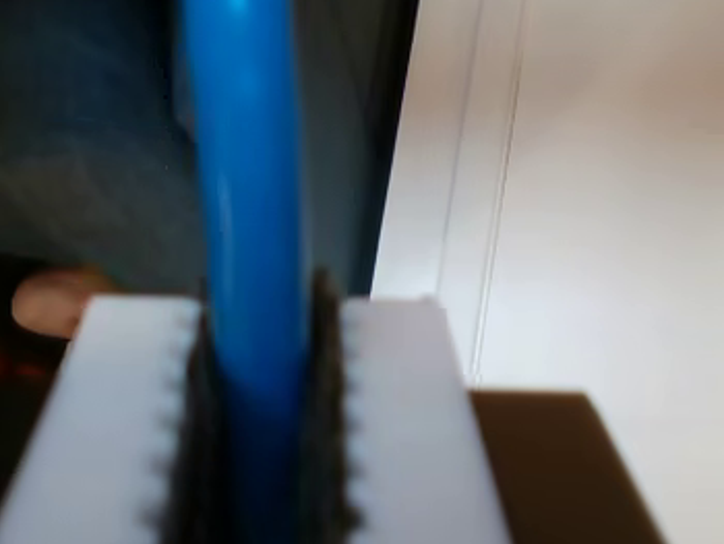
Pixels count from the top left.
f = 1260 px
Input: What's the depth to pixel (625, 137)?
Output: 192cm
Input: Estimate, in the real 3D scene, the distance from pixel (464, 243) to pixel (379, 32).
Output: 34cm
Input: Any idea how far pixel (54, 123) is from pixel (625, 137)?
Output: 105cm
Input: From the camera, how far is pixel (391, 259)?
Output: 194cm
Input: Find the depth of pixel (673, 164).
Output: 189cm
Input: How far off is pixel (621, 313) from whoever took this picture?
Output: 182cm
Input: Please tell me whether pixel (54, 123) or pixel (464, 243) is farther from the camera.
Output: Pixel (464, 243)
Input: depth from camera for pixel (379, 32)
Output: 193cm
